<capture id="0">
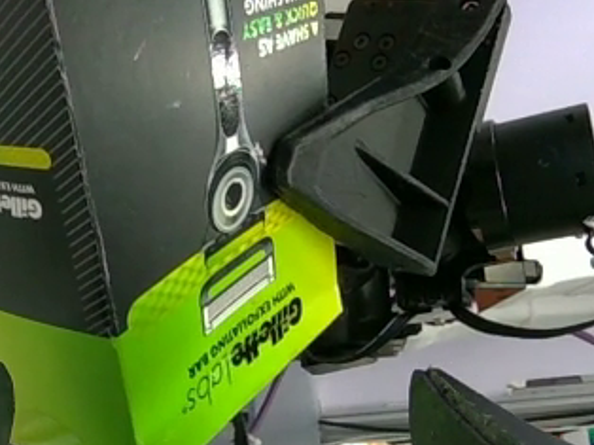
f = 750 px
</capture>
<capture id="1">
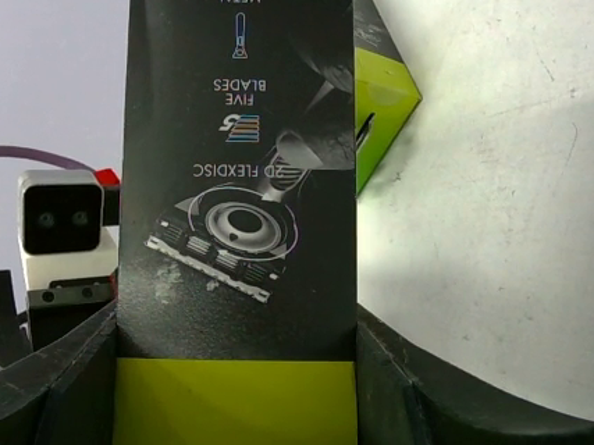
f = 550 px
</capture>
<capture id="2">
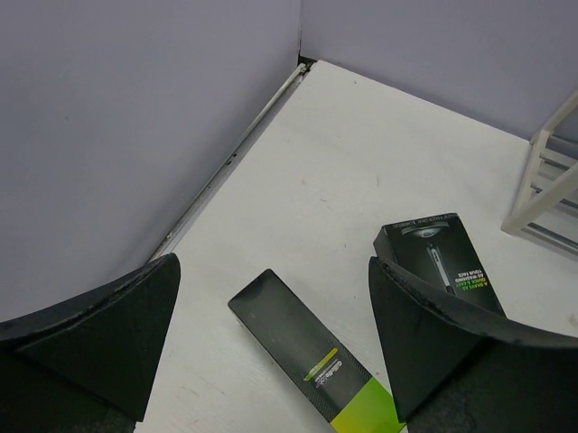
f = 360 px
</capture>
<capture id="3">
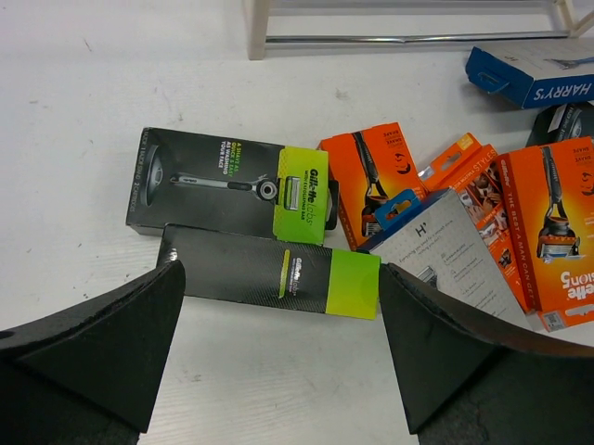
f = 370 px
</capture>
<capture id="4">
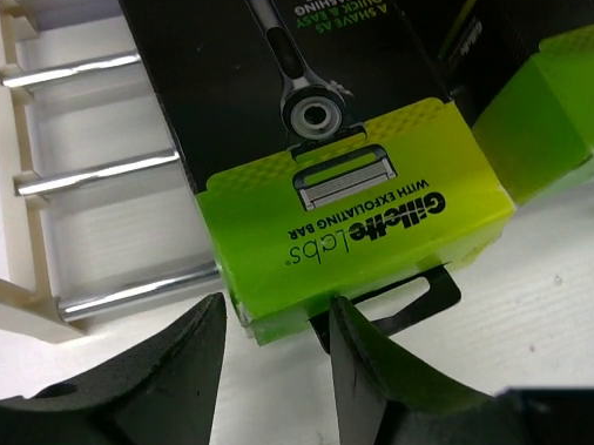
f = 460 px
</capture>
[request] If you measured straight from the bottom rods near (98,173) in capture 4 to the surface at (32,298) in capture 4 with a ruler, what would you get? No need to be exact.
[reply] 6 cm
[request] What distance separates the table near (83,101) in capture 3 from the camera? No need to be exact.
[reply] 39 cm
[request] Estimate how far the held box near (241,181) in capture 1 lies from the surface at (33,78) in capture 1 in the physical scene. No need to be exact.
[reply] 68 cm
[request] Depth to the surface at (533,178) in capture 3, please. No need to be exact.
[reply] 38 cm
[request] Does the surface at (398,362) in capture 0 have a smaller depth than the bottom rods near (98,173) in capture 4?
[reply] No
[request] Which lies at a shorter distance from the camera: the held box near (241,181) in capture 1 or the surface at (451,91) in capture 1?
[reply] The held box near (241,181) in capture 1
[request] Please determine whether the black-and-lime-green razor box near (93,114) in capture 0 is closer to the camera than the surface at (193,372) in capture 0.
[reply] Yes
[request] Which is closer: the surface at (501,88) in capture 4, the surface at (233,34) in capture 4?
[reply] The surface at (233,34) in capture 4
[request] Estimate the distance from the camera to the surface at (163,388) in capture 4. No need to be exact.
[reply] 8 cm
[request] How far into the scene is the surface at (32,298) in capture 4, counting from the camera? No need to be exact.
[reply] 17 cm
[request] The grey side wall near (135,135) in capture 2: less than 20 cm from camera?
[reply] No
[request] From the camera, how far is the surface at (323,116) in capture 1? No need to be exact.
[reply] 13 cm
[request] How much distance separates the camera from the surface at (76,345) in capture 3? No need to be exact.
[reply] 8 cm
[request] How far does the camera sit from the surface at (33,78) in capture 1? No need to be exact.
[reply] 69 cm
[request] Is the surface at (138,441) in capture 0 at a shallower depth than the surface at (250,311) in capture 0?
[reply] Yes
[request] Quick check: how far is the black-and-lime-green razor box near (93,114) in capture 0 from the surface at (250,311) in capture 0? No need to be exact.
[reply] 7 cm
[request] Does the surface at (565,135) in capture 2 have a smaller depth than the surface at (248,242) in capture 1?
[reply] No
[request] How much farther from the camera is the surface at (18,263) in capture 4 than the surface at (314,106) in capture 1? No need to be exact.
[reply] 6 cm
